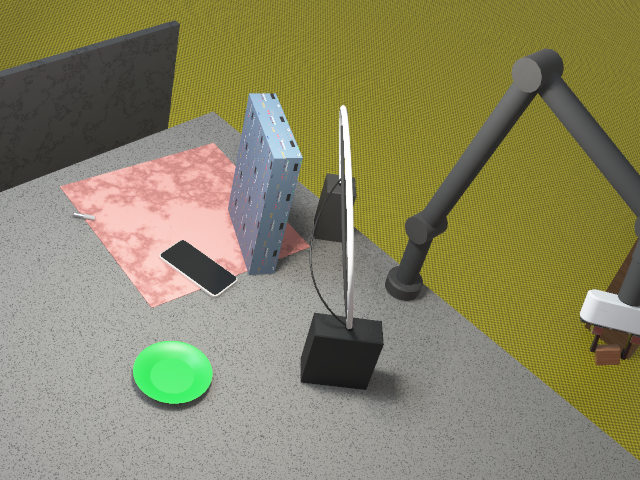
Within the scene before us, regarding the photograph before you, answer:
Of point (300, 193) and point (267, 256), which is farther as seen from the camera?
point (300, 193)

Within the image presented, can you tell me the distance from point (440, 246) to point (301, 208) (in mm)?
1352

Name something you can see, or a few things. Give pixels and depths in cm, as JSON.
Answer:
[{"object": "box", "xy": [263, 182], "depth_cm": 177.1}, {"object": "block", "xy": [607, 354], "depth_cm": 161.9}]

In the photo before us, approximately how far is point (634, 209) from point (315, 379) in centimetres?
64.8

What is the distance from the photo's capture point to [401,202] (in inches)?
137.66

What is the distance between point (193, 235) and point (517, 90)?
771 mm

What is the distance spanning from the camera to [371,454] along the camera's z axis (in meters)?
1.648

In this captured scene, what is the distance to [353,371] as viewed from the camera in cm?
171.1

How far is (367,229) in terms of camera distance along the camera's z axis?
3.342m

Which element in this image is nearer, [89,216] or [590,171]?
[89,216]

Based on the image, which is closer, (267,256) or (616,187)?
(616,187)

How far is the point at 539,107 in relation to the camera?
4207mm

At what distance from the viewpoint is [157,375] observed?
1.672 m

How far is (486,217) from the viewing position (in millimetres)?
3537

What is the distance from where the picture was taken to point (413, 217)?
5.977 feet

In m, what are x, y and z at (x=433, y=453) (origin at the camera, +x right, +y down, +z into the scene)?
(0.207, 0.390, 1.678)

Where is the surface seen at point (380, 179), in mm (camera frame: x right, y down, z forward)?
(235, -235, 3573)

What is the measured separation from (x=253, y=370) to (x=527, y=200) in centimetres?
219.9
